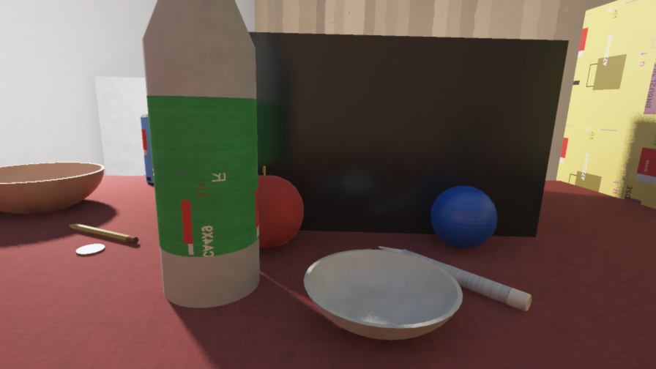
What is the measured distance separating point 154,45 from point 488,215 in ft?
1.047

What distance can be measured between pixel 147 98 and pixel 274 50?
0.172 metres

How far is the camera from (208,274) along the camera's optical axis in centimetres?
25.0

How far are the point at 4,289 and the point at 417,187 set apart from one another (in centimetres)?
38.8

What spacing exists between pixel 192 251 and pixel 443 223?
0.241 meters

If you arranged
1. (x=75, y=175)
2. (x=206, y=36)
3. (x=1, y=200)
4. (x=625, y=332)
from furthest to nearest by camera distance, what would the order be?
(x=75, y=175)
(x=1, y=200)
(x=625, y=332)
(x=206, y=36)

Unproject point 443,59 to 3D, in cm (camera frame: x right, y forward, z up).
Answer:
(12.3, 37.3, 13.3)

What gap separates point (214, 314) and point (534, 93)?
0.384m

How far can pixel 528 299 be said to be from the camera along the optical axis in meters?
0.257

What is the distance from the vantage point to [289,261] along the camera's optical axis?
33.5 centimetres

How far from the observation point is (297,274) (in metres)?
0.310

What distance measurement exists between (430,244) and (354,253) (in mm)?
129

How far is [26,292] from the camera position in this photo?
0.269 m

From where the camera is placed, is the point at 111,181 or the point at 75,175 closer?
the point at 75,175

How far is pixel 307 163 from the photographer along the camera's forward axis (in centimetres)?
39.9

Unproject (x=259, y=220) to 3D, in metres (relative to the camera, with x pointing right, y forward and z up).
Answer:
(-0.064, 0.325, -0.034)

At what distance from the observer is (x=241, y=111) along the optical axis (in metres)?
0.241

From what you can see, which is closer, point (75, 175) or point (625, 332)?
point (625, 332)

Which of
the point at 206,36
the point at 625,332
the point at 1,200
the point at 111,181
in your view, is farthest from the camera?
the point at 111,181

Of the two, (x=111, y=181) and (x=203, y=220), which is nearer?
(x=203, y=220)

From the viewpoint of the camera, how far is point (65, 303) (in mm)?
256

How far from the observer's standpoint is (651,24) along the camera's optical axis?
0.564 m

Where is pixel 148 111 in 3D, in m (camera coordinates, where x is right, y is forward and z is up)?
(-0.122, 0.238, 0.050)
